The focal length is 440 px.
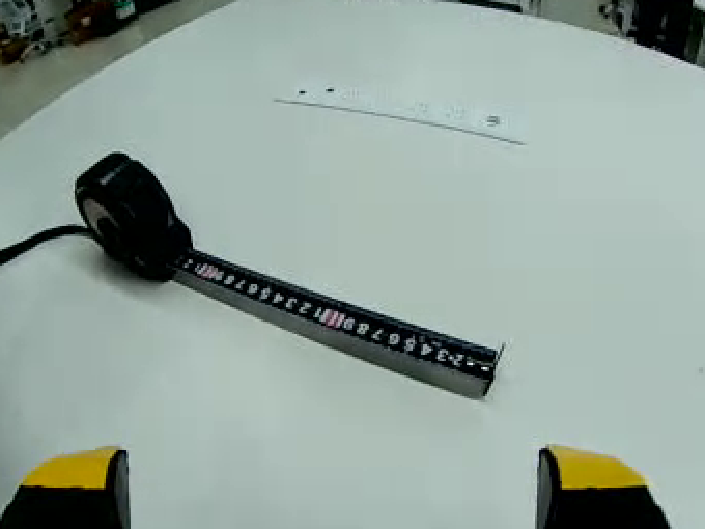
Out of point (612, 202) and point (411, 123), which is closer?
point (612, 202)

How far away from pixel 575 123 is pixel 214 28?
720mm

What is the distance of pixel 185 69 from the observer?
618 mm

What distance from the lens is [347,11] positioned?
804 millimetres

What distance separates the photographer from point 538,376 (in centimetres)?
24.7

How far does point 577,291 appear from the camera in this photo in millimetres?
290

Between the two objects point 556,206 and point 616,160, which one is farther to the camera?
point 616,160

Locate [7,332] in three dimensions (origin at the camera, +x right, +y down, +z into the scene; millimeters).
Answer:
(-278, 59, 272)

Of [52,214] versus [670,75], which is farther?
[670,75]

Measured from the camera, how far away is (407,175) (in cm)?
38.8

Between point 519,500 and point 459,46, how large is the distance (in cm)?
65.6

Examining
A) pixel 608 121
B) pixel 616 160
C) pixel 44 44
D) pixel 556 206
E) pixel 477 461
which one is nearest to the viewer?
pixel 477 461

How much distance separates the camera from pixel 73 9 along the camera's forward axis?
11.750ft

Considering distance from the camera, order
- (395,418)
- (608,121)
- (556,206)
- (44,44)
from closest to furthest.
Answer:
(395,418), (556,206), (608,121), (44,44)

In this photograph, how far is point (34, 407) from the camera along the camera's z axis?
0.758 feet

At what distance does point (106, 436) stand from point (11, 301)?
17.7 centimetres

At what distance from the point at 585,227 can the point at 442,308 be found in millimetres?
159

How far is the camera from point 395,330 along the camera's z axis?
0.849 feet

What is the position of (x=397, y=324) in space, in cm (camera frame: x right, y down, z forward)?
(2.7, 3.6, 26.1)

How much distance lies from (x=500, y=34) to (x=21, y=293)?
2.695 feet

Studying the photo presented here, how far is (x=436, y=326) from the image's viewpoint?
276 millimetres

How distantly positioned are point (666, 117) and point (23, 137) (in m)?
0.96

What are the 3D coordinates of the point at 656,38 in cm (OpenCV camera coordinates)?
(198.6, -143.0, 205.5)
